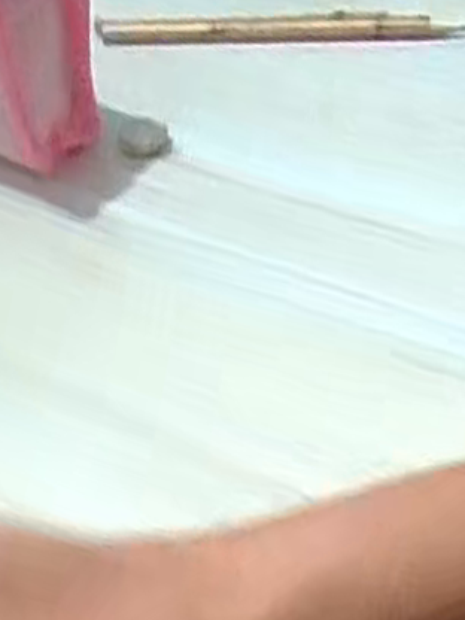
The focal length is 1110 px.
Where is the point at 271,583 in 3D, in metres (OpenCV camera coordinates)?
(0.007, 0.048, 0.194)

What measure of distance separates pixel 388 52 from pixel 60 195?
0.159 metres

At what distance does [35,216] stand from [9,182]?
25 millimetres

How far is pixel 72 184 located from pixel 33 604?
0.264m

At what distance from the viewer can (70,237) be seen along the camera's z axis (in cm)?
38.8

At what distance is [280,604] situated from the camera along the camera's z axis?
7.51 inches

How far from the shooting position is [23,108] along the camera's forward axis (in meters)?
0.393

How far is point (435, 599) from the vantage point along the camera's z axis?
0.199 m

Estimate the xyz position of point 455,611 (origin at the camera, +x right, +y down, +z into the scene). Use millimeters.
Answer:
(40, 54, 201)

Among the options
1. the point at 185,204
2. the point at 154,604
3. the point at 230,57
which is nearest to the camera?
the point at 154,604

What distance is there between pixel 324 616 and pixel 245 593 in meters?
0.014

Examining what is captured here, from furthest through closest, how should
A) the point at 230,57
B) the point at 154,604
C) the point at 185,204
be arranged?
the point at 230,57 → the point at 185,204 → the point at 154,604

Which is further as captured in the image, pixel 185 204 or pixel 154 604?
pixel 185 204

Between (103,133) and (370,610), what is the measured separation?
27.2 centimetres

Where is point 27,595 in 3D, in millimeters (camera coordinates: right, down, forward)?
(-33, 46, 176)

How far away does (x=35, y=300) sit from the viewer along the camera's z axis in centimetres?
37.0

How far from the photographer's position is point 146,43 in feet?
1.635

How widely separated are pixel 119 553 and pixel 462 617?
6.4cm

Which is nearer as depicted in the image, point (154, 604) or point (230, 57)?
point (154, 604)

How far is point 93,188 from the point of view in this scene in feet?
1.357

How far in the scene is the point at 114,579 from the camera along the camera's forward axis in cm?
18.5

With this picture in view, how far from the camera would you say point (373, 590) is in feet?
0.644
